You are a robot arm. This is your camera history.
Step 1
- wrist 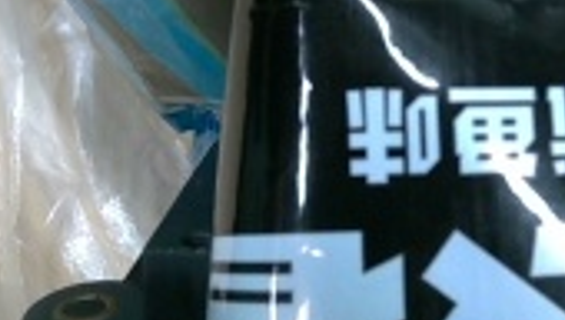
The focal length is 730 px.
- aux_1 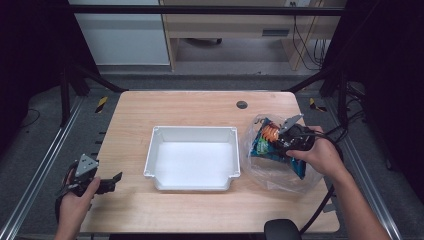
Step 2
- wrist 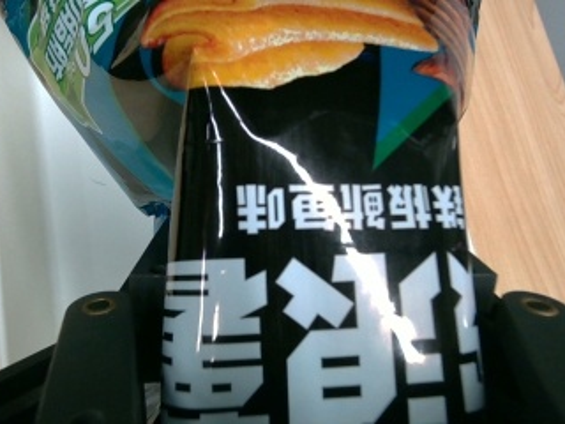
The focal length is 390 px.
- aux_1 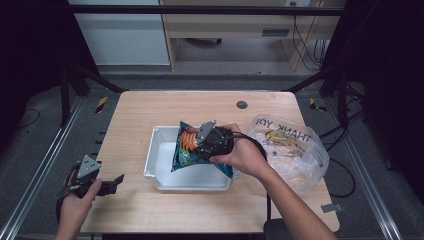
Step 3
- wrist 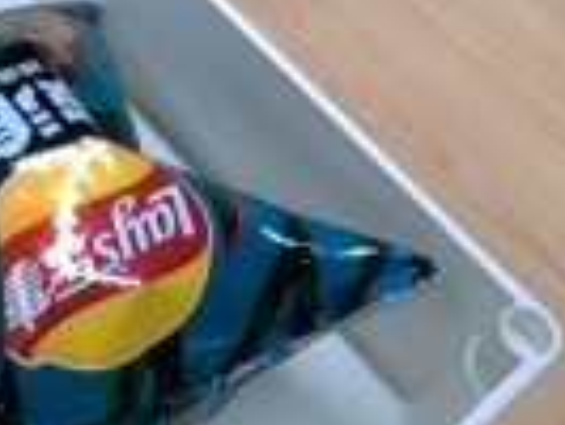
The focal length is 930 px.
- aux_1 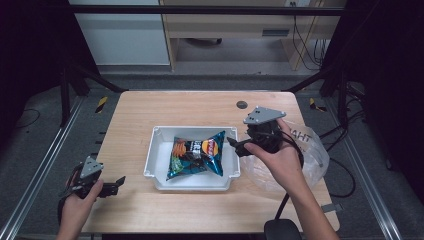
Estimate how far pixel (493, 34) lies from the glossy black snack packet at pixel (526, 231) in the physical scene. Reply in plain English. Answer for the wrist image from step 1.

About 1.7 cm.

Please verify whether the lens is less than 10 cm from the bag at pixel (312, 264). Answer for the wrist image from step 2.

Yes

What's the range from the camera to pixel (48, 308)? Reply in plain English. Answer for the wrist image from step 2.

About 18.5 cm.

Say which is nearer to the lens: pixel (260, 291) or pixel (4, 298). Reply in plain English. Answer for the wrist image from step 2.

The nearer one is pixel (260, 291).

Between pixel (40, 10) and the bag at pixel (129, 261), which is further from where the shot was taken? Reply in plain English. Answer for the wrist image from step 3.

Pixel (40, 10) is more distant.

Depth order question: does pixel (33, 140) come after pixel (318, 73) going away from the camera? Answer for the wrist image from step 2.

Yes

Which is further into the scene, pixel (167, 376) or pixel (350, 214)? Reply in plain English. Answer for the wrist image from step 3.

Pixel (350, 214) lies farther out.

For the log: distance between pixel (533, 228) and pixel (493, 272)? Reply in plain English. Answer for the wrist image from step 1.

My estimate is 0.5 cm.

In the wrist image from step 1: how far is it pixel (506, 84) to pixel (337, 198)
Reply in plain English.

My estimate is 1.8 cm.

